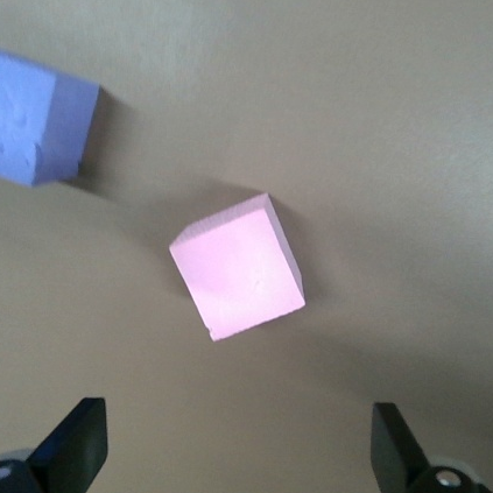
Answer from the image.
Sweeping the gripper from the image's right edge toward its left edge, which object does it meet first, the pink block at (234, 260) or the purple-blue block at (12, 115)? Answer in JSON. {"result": "the pink block"}
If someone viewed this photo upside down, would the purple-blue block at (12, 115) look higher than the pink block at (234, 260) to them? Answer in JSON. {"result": "no"}
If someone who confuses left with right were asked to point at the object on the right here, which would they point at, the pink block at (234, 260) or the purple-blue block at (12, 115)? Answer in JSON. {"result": "the purple-blue block"}
